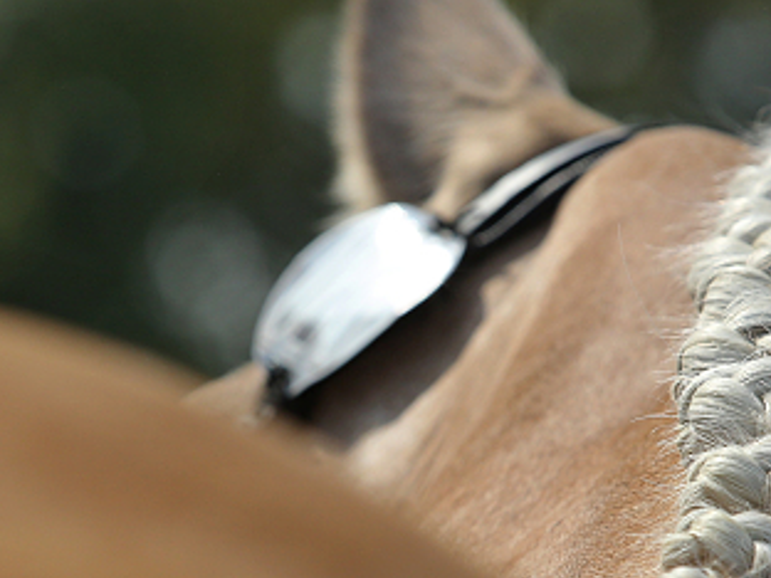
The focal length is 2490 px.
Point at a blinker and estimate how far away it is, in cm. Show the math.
Pixel: (396, 265)
Opposite edges: (253, 354), (628, 127)
Size in pixels = sqrt((628 - 253)^2 + (354 - 127)^2) = 438 px
Physical size ≈ 23.5 cm
Distance from the camera = focal length * physical size / size in pixels = 2490 * 23.5 / 438 = 133.6 cm
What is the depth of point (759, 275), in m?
1.087
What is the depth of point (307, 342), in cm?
134.6
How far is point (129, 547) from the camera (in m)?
0.672
